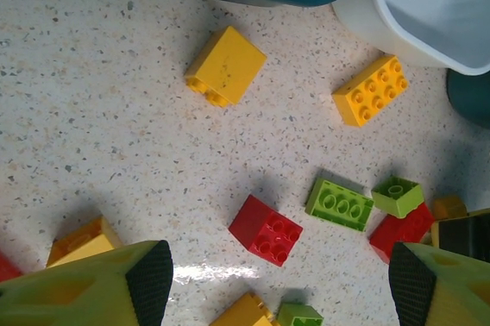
With image x growing to the right, if the target is the red lego at <266, 228> and the gripper is at the green lego at <341, 203>, is the error (target x minus gripper x) negative or positive?
Answer: negative
Which side of the frame, left or right, holds the green lego at <341, 203>?
Answer: right
